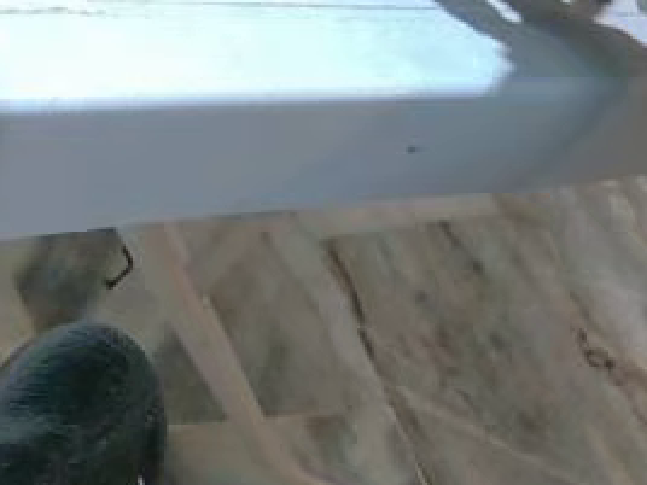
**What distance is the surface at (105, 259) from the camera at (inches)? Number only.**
43.2

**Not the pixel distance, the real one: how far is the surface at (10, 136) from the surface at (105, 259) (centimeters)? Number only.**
90.8

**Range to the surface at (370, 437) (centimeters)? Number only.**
104.9

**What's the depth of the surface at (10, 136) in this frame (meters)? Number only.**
0.206

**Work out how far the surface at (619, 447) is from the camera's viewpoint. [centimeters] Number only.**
115.5

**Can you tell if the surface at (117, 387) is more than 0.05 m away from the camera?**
Yep

